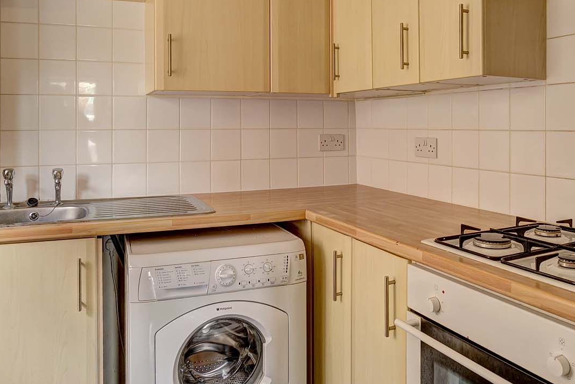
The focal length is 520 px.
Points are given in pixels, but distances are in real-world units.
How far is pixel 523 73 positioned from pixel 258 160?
4.30 ft

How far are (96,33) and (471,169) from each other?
1665 millimetres

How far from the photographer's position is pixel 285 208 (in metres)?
1.98

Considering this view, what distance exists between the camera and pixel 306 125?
2640 mm

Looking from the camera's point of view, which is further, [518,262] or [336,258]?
[336,258]

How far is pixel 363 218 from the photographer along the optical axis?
69.9 inches

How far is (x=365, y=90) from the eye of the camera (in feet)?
6.95

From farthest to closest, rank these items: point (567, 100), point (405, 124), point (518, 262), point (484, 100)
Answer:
point (405, 124), point (484, 100), point (567, 100), point (518, 262)

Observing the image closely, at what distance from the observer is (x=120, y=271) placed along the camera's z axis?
227 centimetres

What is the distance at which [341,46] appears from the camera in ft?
7.38

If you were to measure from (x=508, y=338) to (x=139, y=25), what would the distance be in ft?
6.51

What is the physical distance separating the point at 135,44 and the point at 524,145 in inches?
65.5

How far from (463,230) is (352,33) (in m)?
1.09

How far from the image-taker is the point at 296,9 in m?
2.23

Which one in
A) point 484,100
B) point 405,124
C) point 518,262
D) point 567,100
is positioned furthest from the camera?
point 405,124

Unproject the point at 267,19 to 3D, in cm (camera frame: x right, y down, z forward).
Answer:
(-8, -72, 218)

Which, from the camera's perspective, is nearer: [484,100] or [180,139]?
[484,100]

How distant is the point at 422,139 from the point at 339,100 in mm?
631

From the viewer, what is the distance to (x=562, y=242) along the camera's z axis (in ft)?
4.45

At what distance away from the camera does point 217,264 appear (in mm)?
1688

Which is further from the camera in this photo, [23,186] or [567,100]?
[23,186]

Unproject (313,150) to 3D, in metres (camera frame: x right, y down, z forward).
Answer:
(0.13, -0.21, 2.66)

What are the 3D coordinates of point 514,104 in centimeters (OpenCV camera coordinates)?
(79, -30, 178)
